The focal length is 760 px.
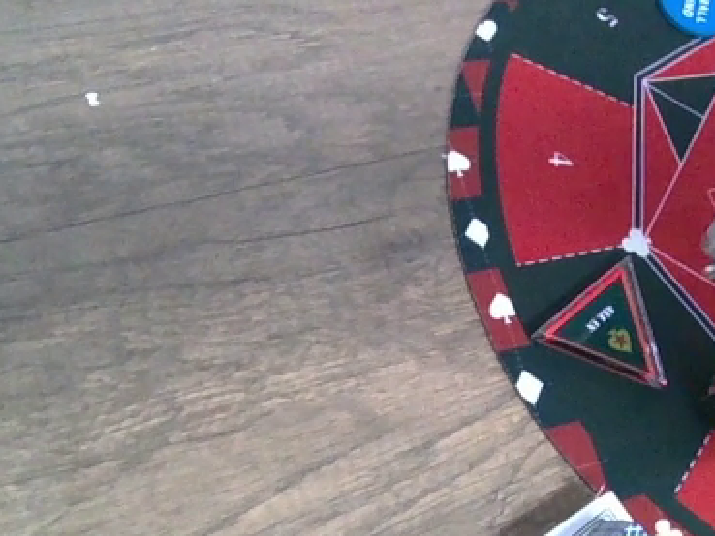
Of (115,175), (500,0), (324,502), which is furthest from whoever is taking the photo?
(500,0)

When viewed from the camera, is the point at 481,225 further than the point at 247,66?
No

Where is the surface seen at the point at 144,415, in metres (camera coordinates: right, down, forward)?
(-0.090, 0.063, 0.337)

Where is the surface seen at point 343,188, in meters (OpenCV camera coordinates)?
(-0.006, -0.040, 0.393)

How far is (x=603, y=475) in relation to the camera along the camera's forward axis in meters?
0.34

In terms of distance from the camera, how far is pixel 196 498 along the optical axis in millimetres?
323

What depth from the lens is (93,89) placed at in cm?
40.3

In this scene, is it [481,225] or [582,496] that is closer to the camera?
[582,496]

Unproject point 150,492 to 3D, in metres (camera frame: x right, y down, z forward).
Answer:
(-0.085, 0.093, 0.323)

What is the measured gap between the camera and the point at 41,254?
36.4 cm

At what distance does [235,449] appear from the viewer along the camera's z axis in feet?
1.09

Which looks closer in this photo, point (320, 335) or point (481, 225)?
point (320, 335)

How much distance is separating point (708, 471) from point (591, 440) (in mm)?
61

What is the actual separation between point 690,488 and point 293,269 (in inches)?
8.54

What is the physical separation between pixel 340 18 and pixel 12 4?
0.17 metres

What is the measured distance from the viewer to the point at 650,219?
0.40 meters

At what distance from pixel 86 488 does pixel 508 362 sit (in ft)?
0.63

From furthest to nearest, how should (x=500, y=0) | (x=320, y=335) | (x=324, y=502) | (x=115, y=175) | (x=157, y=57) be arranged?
(x=500, y=0)
(x=157, y=57)
(x=115, y=175)
(x=320, y=335)
(x=324, y=502)

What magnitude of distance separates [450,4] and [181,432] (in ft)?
0.94

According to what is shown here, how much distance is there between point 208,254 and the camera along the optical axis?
371 mm

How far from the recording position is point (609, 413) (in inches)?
13.83

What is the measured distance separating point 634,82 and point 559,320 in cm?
16.8

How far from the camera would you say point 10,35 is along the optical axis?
412 mm
